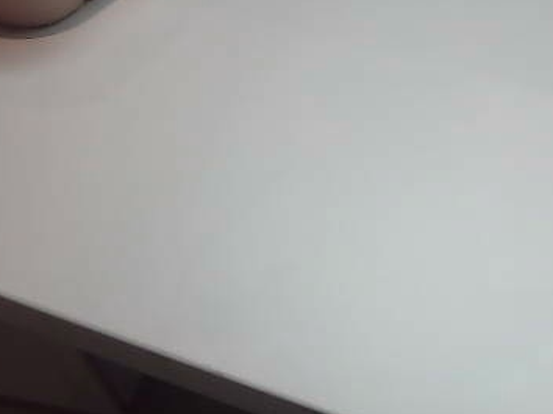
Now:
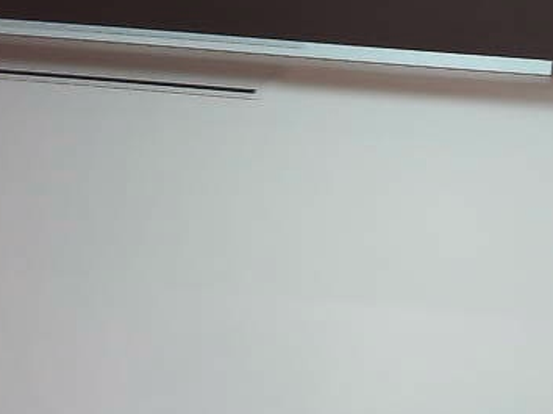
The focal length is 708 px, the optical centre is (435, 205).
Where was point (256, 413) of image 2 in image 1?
[524, 209]
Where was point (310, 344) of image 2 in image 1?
out of view
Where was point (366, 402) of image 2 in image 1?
out of view
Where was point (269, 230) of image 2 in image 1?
[529, 16]
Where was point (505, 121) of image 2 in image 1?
out of view
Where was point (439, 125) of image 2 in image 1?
out of view
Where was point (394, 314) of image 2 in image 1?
out of view
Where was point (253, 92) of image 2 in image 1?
out of view
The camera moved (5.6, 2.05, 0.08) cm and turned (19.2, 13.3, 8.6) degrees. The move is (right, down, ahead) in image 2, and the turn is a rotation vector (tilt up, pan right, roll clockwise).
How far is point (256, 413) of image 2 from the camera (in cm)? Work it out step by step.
In image 1: (524, 209)
Lens distortion: small
With the camera's turn undone = (524, 209) rotated by (-19.2, -13.3, -8.6) degrees = (377, 454)
Parallax in x = 377 - 256 = 121 px
Pixels from centre = 377 - 435 = -58 px
Depth = (focal length · move right - pixels from centre · move ahead) / parallax = (708 · 5.6 - (-58) · 0.08) / 121 = (3964.8 - (-4.64)) / 121 = 3969.44 / 121 = 32.8 cm
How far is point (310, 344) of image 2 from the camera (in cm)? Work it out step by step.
In image 1: out of view, so can't triangulate
Estimated depth ≈ 38.0 cm
